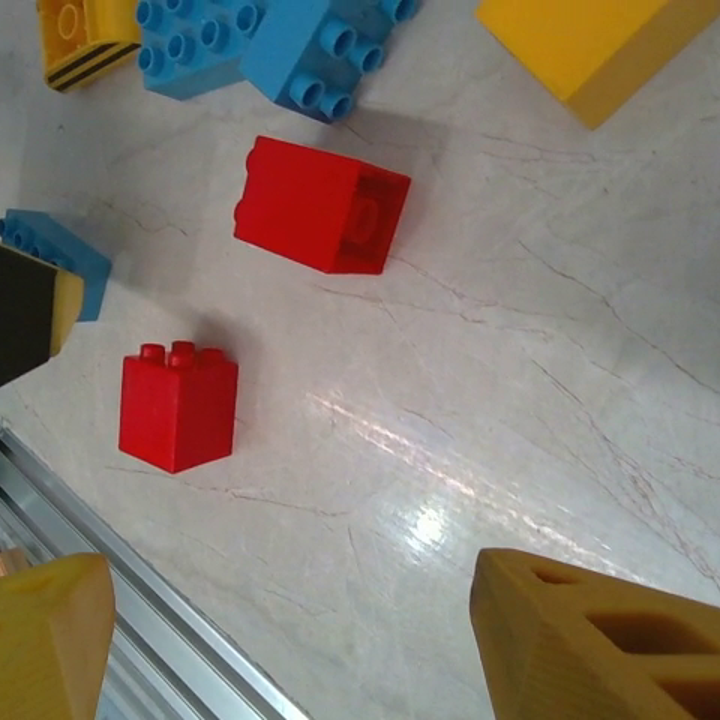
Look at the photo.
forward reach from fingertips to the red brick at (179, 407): 4.5 in.
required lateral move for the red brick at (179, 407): Left.
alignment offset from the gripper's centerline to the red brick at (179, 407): Left 1.5 in and down 1.4 in.
